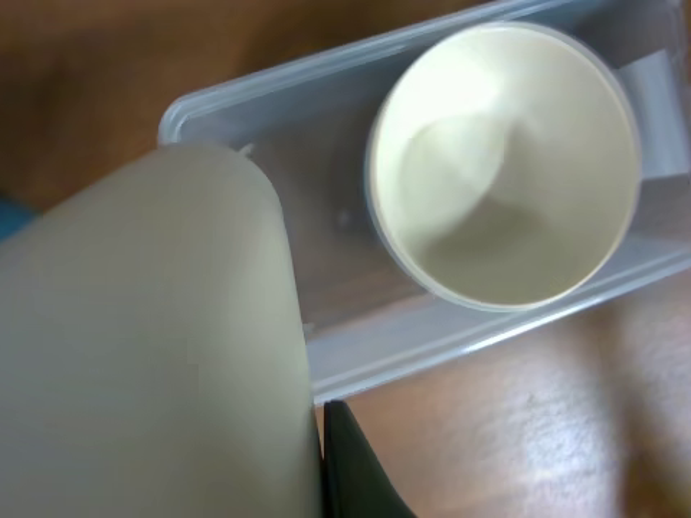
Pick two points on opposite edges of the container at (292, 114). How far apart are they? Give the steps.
Real size: about 19.3 cm
Edge pixels: (406, 27), (514, 334)
Apparent size = sqrt((514 - 406)^2 + (334 - 27)^2) = 325 px
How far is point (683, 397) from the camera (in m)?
0.409
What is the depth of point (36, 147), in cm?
33.6
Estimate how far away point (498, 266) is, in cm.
32.3
